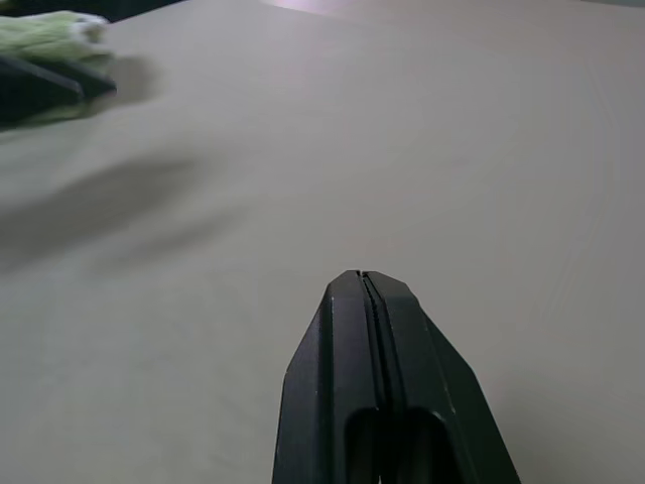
> What depth does the camera see the spot at (342, 341) at, in cm? Tell me briefly.
6.7 cm or so.
> Of the spot at (310, 389) and the spot at (201, 214), which sits deeper in the scene? Answer in a sentence.
The spot at (201, 214) lies farther out.
> How far is the spot at (182, 224) from where the picture was taken, in cm? Tell me briefly.
Estimated at 22.3 cm.
> Is the spot at (379, 313) more than 10 cm from where the picture was taken? True or false?
False
> Give me the direct distance from the spot at (310, 389) to the spot at (450, 351). Measure in cm. Tell me briefly.
About 2.5 cm.
> For this image, determine the depth of the spot at (450, 351). Measure in cm. Tell me briefly.
6.8 cm or so.
> what's the real distance the spot at (457, 355) to the spot at (182, 224)
Measure in cm. Tell me briefly.
roughly 18.7 cm
> Can you tell how far the spot at (457, 355) is from the camera, in cm? Tell me briefly.
Roughly 6.8 cm.
